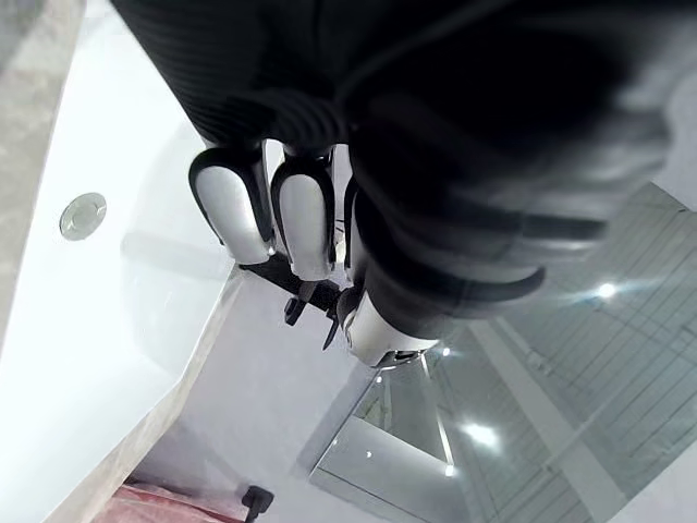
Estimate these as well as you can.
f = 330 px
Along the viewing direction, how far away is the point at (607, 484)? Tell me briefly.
From the viewpoint of this photo, the point at (607, 484) is 37.2 in away.

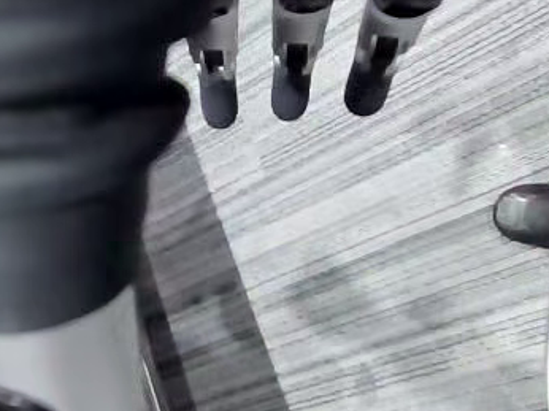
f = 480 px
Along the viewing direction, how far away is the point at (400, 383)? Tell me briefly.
From the viewpoint of this photo, the point at (400, 383) is 22.1 in away.

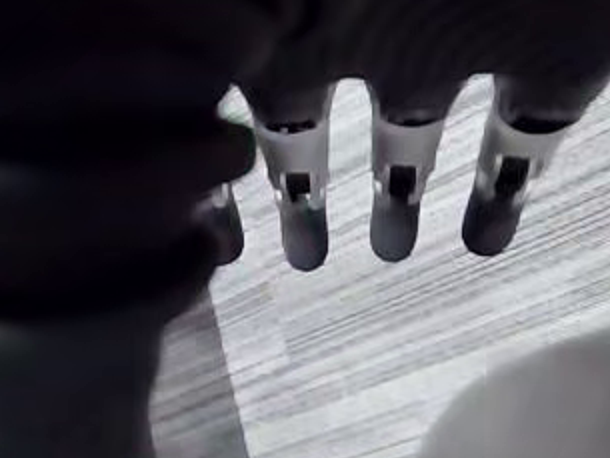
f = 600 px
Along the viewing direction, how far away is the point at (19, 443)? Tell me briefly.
From the viewpoint of this photo, the point at (19, 443) is 2.4 in away.

